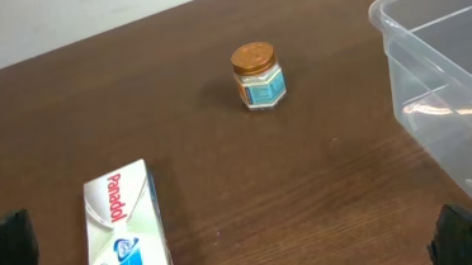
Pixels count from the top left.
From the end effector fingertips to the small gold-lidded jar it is 11 inches.
